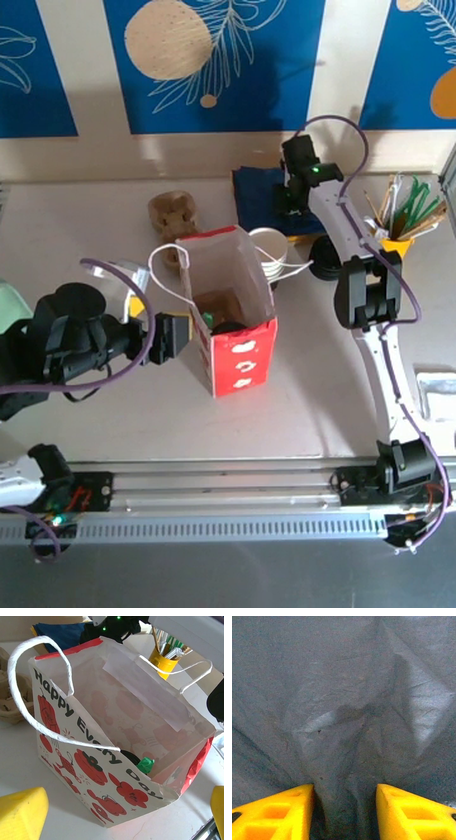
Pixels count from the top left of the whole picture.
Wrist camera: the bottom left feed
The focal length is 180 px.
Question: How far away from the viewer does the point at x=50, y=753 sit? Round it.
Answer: 32 cm

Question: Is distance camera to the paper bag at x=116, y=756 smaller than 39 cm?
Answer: yes

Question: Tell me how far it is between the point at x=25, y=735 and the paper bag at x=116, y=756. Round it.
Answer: 32 cm

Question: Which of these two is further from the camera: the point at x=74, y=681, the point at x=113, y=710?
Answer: the point at x=113, y=710

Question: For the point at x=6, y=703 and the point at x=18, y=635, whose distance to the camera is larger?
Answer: the point at x=18, y=635

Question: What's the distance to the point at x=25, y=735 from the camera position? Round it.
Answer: 43 cm

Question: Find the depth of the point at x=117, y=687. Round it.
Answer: 30 cm

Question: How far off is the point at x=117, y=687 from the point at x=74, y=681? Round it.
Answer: 7 cm

